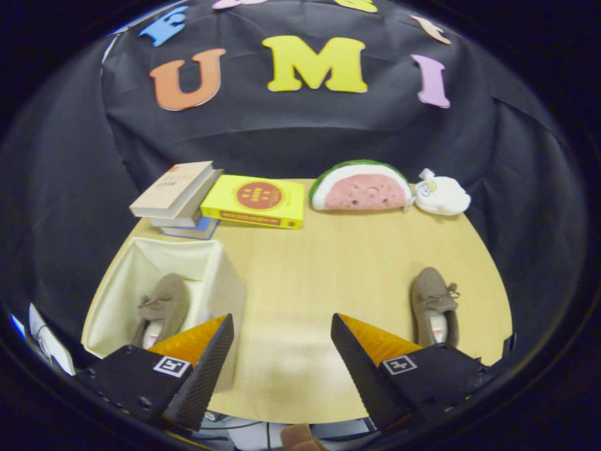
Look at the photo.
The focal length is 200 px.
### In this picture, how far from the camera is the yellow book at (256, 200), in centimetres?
Roughly 52.2 cm from the viewpoint.

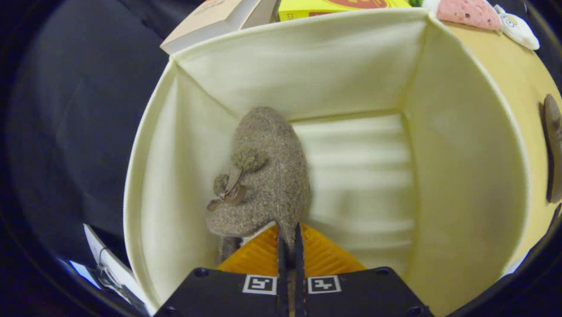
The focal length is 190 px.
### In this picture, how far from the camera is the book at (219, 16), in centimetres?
Roughly 21.3 cm from the viewpoint.

